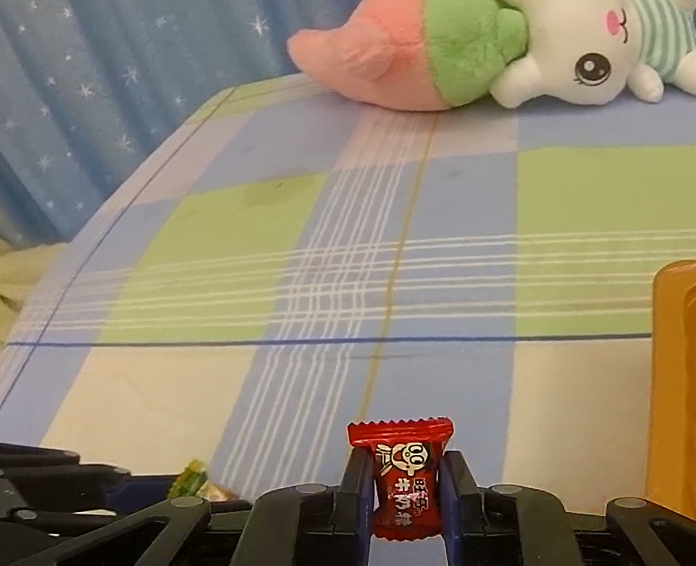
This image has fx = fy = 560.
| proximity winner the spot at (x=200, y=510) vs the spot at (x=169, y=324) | The spot at (x=200, y=510) |
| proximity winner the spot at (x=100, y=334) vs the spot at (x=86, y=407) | The spot at (x=86, y=407) |
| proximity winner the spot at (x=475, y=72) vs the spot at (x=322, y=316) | The spot at (x=322, y=316) |
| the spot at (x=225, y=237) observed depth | 0.43 m |
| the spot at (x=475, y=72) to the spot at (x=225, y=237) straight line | 0.23 m |
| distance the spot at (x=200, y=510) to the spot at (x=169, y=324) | 0.31 m |
